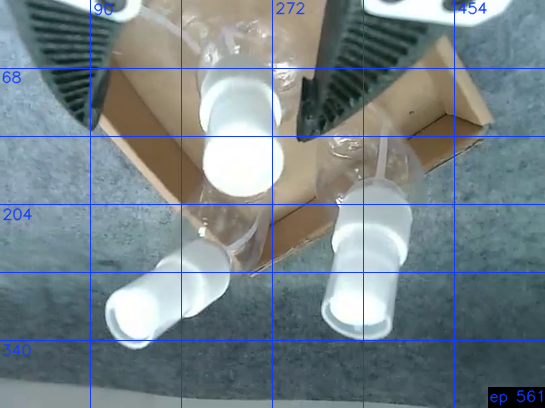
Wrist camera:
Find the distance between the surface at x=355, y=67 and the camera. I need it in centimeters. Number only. 9
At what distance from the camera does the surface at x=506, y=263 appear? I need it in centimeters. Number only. 25
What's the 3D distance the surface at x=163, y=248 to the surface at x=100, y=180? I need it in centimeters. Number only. 6
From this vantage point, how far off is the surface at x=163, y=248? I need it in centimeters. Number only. 28
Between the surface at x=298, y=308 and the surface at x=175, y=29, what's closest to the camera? surface at x=175, y=29
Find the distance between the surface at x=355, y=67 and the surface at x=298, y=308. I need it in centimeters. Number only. 22
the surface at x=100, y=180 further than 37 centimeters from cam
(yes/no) No.
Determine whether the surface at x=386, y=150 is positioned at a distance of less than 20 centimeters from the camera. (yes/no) Yes.
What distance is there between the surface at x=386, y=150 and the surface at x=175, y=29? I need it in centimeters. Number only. 14
